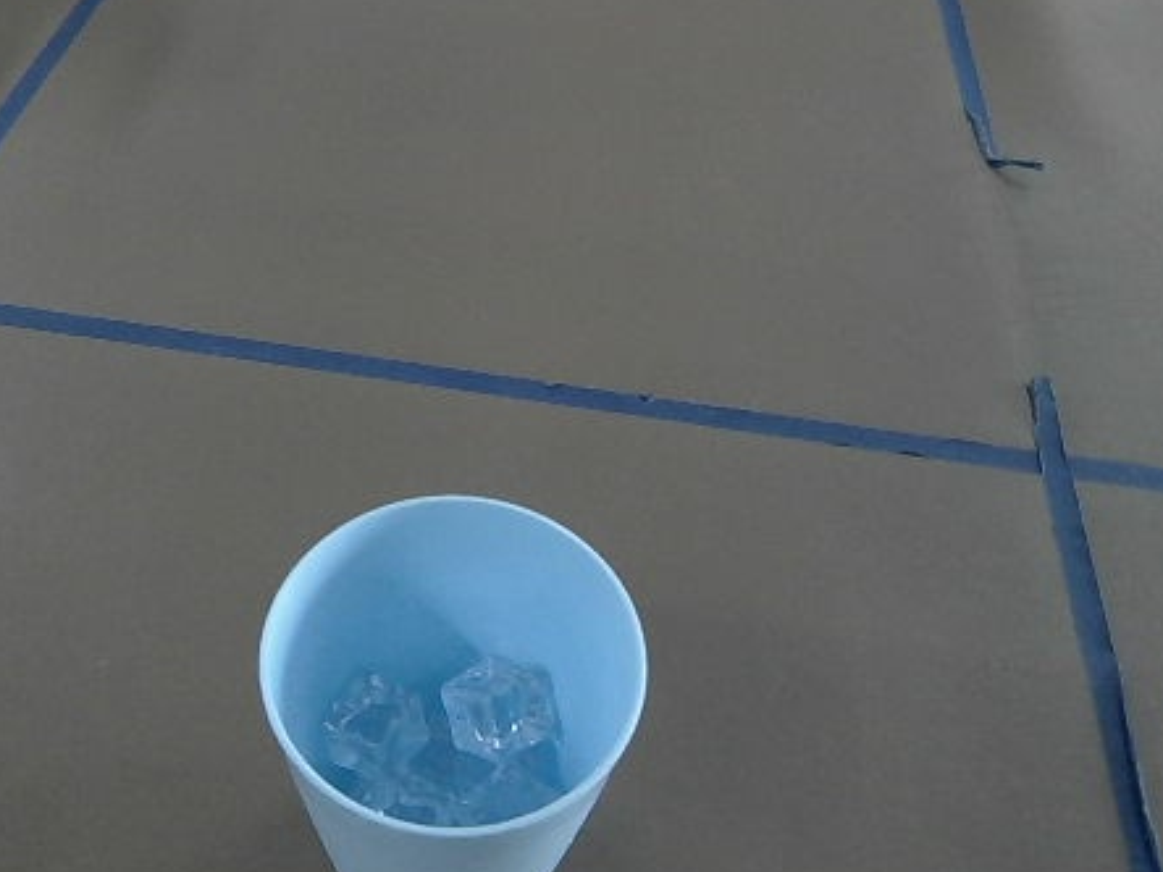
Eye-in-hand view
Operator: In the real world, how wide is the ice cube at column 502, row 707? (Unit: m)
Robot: Roughly 0.025m.
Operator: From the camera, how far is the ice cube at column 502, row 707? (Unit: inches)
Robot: It's about 11.4in away.
